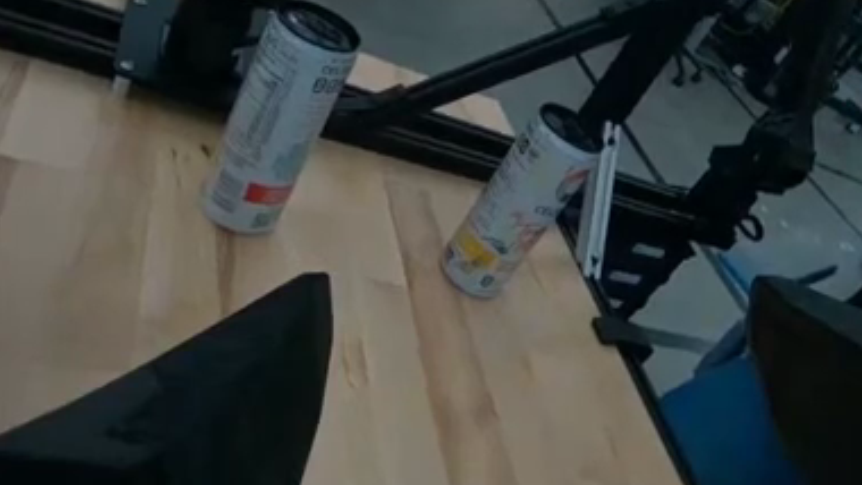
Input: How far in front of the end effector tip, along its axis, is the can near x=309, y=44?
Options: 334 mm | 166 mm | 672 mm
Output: 334 mm
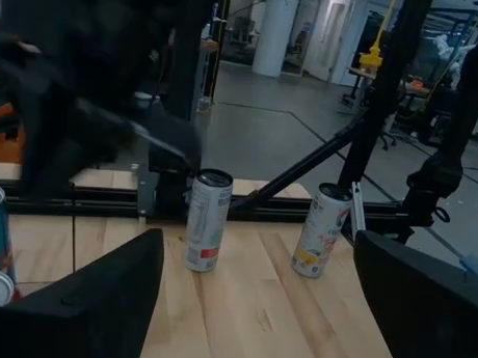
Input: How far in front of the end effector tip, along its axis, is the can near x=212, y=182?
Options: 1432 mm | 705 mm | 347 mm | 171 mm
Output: 347 mm
